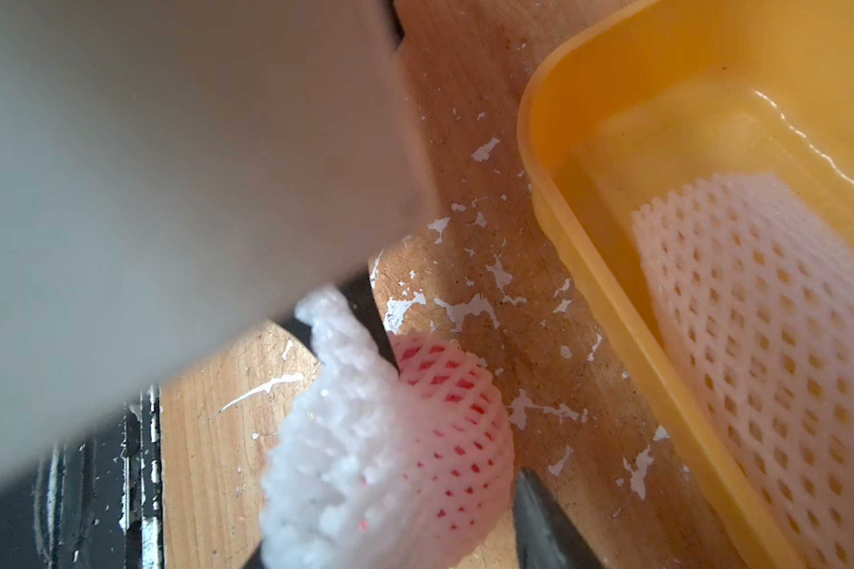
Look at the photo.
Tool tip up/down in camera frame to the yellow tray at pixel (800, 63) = up
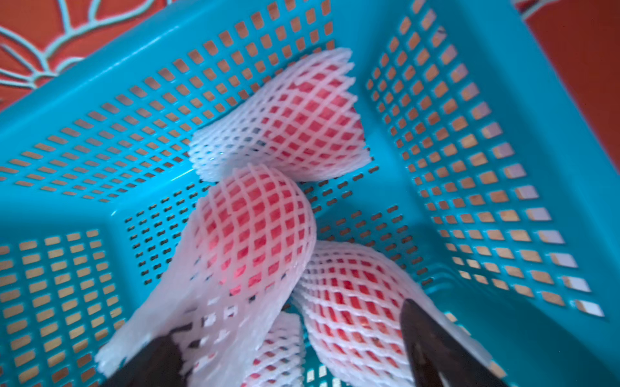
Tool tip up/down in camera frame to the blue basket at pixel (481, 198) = up
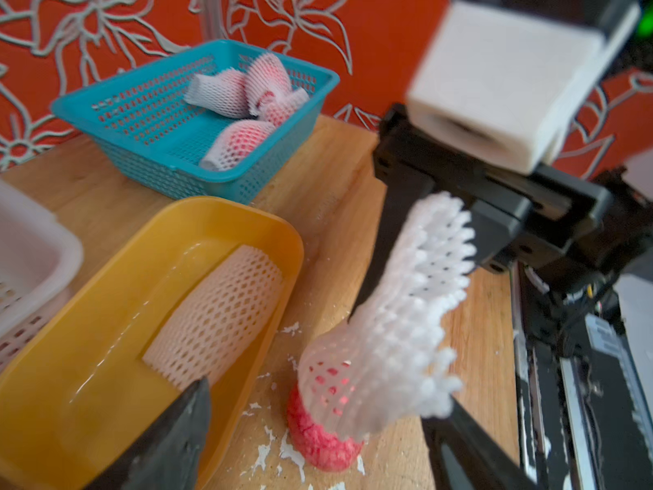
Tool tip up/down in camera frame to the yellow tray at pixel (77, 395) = down
